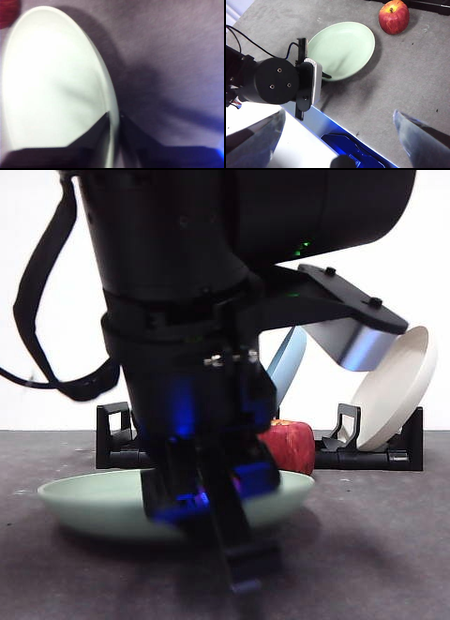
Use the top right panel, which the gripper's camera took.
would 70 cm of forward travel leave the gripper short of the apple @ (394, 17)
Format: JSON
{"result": false}
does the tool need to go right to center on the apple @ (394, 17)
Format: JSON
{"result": true}
